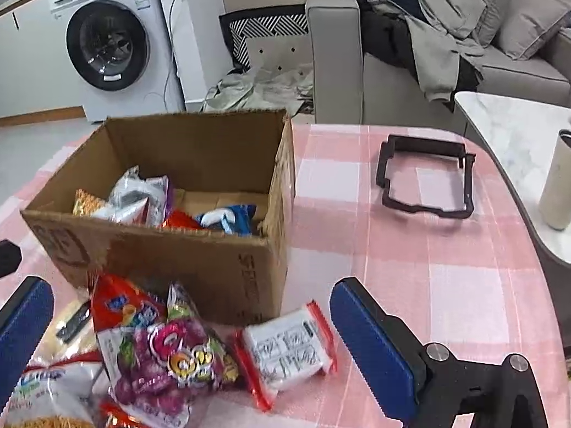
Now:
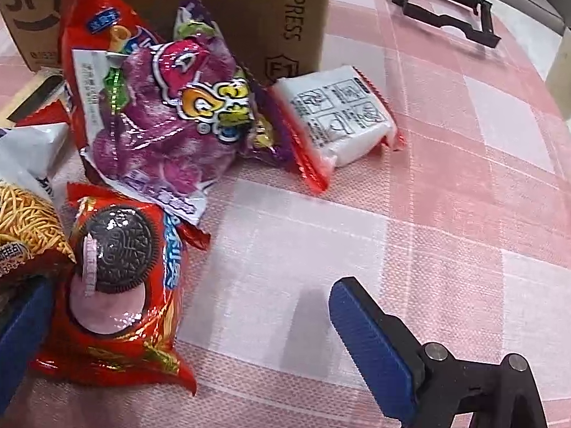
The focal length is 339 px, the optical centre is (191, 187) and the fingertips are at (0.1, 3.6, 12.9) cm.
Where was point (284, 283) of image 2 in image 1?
out of view
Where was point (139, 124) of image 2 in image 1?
[143, 377]
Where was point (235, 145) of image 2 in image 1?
[206, 386]
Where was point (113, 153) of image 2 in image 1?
[128, 390]
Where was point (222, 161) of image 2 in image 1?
[200, 392]
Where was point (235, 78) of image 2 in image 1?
[205, 346]
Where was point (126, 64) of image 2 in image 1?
[133, 338]
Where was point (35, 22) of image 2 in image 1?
[68, 261]
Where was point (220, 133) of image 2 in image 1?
[194, 384]
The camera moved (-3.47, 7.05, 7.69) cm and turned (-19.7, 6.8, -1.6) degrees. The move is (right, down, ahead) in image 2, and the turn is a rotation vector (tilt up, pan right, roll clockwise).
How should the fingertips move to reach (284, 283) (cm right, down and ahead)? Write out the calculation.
Same point in image 1: out of view, so can't triangulate
Depth ≈ 12.2 cm
Right of the camera ≈ 3.5 cm
Down from the camera ≈ 3.6 cm
Offset = (right, down, depth) - fingertips = (3.5, 3.6, 12.2) - (0.1, 3.6, 12.9) = (3.4, 0.0, -0.7) cm
Is that point where the fingertips would close? maybe
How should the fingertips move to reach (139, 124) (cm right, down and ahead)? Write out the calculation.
Same point in image 1: (143, 377)
Lens distortion: too large to triangulate
Depth ≈ 12.2 cm
Right of the camera = (x - centre x) · depth / focal length = (139 - 191) · 12.2 / 339 = -1.9 cm
Down from the camera = (y - centre y) · depth / focal length = (124 - 187) · 12.2 / 339 = -2.3 cm
Offset = (right, down, depth) - fingertips = (-1.9, -2.3, 12.2) - (0.1, 3.6, 12.9) = (-2.0, -5.9, -0.7) cm
Is that point where the fingertips would close? no
